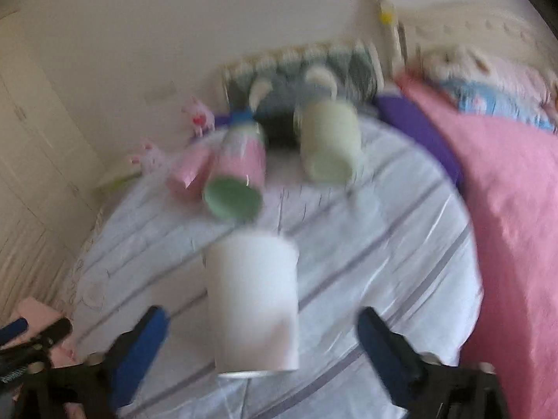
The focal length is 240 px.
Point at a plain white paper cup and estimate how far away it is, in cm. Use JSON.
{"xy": [253, 303], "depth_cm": 14.4}
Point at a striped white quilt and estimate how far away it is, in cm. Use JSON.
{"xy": [362, 256], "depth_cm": 20.0}
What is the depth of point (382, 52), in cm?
74.5
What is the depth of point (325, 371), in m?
0.150
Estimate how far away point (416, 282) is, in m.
0.166
